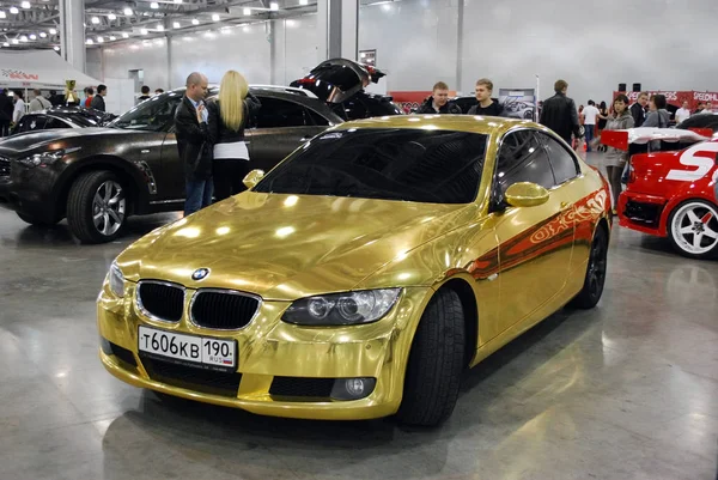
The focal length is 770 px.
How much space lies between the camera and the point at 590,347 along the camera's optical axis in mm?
4391

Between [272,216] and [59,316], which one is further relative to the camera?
[59,316]

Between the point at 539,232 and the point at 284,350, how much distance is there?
169 cm

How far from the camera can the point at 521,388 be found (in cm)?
371

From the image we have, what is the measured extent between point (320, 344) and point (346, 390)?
0.70 ft

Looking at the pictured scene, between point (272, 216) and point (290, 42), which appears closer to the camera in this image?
point (272, 216)

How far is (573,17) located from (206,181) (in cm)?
2088

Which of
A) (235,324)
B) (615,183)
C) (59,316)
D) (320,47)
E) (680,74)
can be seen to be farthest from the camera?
(680,74)

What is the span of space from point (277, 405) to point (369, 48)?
3055 centimetres

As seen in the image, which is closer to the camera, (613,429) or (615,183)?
(613,429)

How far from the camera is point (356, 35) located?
1308 cm

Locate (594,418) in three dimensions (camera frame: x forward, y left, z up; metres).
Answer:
(3.37, -1.03, -0.78)

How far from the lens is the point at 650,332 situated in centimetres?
472

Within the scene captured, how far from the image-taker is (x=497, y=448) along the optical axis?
3037mm

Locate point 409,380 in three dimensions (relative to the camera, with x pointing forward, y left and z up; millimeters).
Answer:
(2996, -198, -545)

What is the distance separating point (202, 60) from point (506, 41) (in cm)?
1965

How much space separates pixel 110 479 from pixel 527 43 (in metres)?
25.4

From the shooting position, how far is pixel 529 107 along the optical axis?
836 inches

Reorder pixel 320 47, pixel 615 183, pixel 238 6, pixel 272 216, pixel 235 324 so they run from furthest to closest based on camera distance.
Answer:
pixel 238 6 → pixel 320 47 → pixel 615 183 → pixel 272 216 → pixel 235 324

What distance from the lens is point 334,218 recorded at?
3434 mm

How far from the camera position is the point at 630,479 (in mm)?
2795

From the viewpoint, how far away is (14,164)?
23.0 feet

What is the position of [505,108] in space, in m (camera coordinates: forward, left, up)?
(8.26, -1.57, 1.41)
